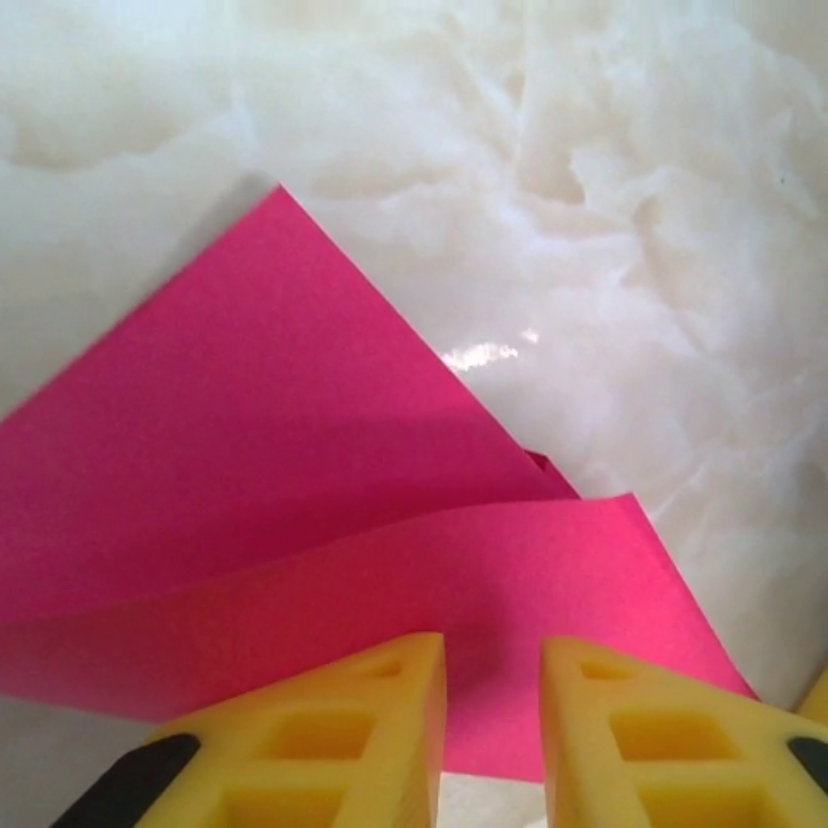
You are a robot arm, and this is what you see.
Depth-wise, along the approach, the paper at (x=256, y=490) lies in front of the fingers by 0.011 meters.
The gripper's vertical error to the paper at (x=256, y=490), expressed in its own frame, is 0.022 meters up.
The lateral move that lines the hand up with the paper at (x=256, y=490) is 0.033 meters left.
